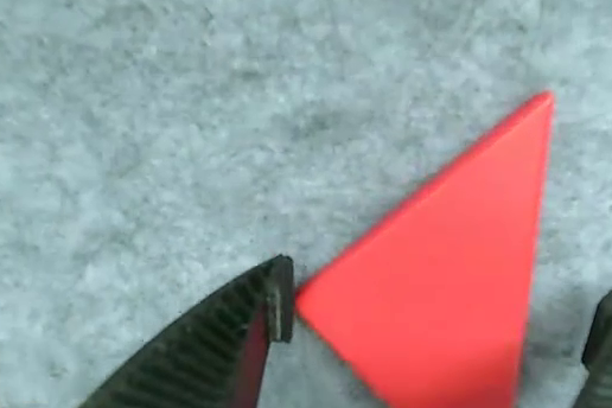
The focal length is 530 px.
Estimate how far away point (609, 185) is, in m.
0.12
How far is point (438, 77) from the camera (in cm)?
10.9
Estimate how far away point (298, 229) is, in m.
0.12
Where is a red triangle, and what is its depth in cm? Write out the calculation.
Position in the image: (421, 306)
Edges: (341, 254), (530, 278)
Size in the image = sqrt((530 - 341)^2 + (278 - 254)^2) = 191 px
Real size ≈ 4.0 cm
Distance from the camera = focal length * real size / size in the image = 530 * 4.0 / 191 = 11.1 cm
